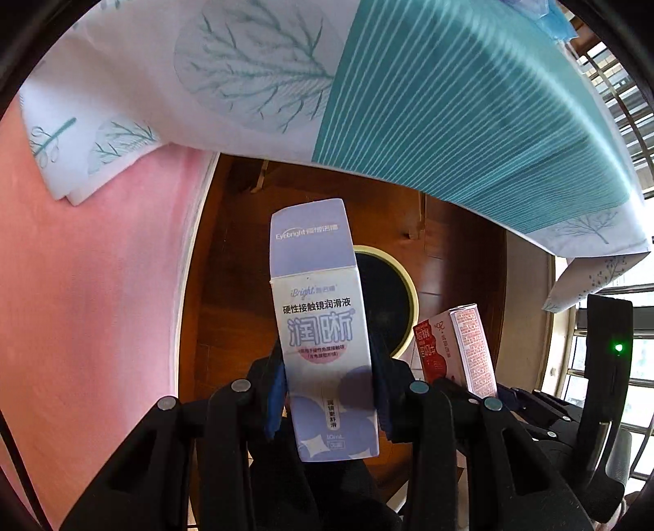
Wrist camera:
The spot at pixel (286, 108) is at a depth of 0.119m.
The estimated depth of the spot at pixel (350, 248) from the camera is 0.096m.
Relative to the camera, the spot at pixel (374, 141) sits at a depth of 0.141m.
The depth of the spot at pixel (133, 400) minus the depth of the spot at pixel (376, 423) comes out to 0.110m.
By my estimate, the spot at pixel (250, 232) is 0.666m from the camera.
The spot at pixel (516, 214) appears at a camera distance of 0.180m.
